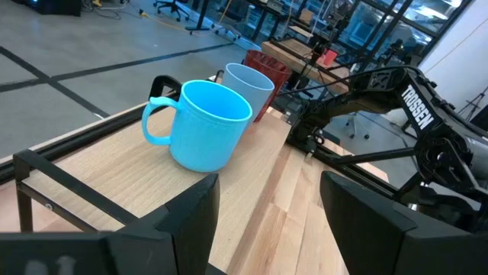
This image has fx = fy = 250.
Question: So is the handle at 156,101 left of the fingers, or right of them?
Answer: left

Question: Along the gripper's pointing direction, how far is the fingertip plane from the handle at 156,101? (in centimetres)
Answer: 16.0

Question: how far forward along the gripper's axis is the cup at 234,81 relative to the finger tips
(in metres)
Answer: 0.254

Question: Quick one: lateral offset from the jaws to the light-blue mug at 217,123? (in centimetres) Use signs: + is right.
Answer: -4.1

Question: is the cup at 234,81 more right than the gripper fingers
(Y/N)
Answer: N

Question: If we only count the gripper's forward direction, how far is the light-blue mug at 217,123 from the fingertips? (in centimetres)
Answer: 15.7

